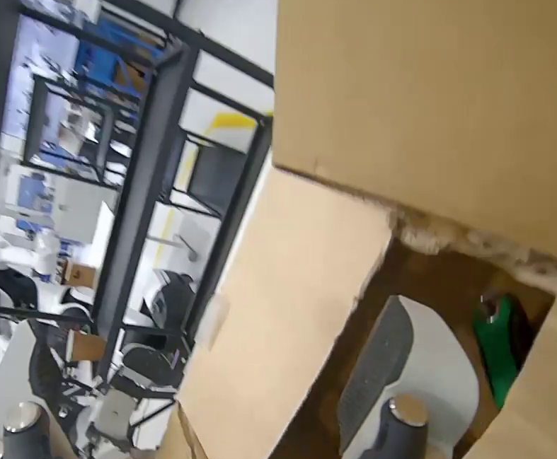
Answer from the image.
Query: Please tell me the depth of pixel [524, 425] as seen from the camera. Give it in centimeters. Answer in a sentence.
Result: Relative to the camera, pixel [524, 425] sits at a depth of 12.7 cm.
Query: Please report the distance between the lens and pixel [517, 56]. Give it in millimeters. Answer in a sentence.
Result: Pixel [517, 56] appears at a camera distance of 116 mm.
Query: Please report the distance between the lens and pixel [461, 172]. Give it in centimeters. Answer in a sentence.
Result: Pixel [461, 172] appears at a camera distance of 13.3 cm.
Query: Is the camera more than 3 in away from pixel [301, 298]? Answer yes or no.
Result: Yes
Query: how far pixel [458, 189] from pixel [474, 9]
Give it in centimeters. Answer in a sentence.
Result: Measured point to point, pixel [458, 189] and pixel [474, 9] are 5.8 cm apart.
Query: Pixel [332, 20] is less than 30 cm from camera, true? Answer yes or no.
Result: Yes
